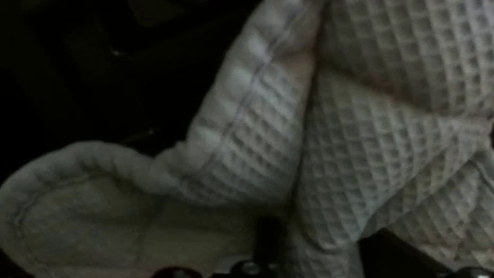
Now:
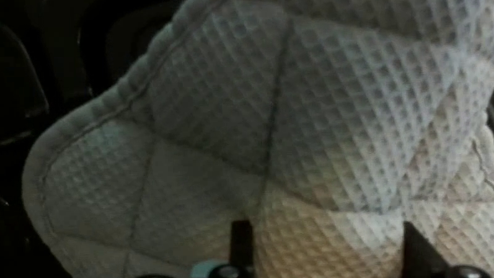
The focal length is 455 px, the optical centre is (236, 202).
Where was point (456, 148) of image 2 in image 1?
moved
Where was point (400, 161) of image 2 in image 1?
moved
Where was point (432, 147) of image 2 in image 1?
moved
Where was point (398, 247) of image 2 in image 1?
moved
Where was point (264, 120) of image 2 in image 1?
moved
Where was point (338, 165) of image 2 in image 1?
moved
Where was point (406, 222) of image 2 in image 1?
moved
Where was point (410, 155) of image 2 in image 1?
moved
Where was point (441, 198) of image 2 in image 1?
moved
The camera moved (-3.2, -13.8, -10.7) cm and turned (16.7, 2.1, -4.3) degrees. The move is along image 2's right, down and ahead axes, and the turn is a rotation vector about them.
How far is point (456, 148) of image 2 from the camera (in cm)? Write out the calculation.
Same point in image 1: it moved, so can't triangulate
Estimated depth ≈ 14.1 cm
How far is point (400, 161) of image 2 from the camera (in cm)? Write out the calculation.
Same point in image 1: it moved, so can't triangulate
Estimated depth ≈ 13.4 cm
